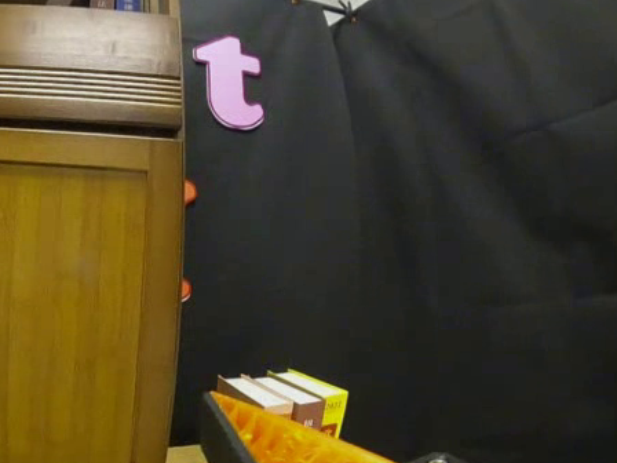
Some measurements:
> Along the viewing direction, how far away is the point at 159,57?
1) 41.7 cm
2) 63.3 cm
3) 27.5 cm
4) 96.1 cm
1) 41.7 cm
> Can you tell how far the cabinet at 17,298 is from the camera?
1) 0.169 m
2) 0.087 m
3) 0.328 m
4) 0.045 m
3) 0.328 m
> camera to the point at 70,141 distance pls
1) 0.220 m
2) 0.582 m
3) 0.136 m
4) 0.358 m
4) 0.358 m
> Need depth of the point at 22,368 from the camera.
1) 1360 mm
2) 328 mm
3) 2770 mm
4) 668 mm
2) 328 mm
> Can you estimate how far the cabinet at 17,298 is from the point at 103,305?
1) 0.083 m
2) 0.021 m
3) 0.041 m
1) 0.083 m
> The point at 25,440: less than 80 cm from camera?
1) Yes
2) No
1) Yes
